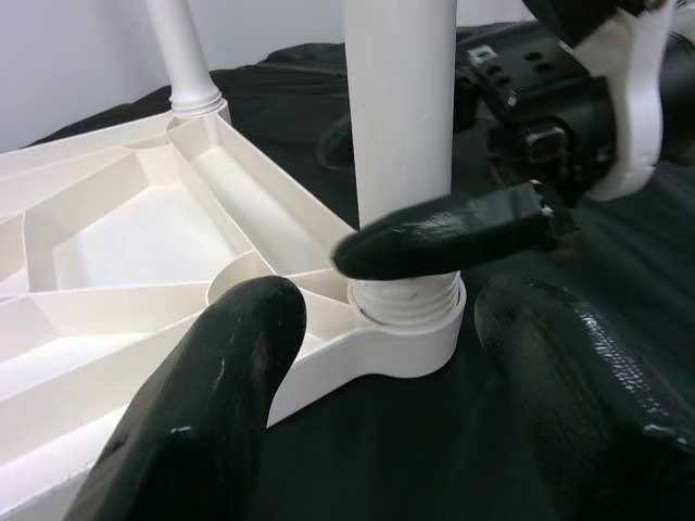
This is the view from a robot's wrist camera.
How much distance separates the camera from point [197, 450]?
Answer:
6 cm
How far does point [582, 339] lie from the point of view of this shot?
Answer:
6 cm
Quick one: depth of point [564, 484]?
Answer:
6 cm
Point [258, 439] is how far from the camera?
Answer:
7 cm
what is distance of point [575, 443] to the camera
Answer:
6 cm
Kindly provide the distance between point [582, 339] and point [258, 439].
Answer:
5 cm
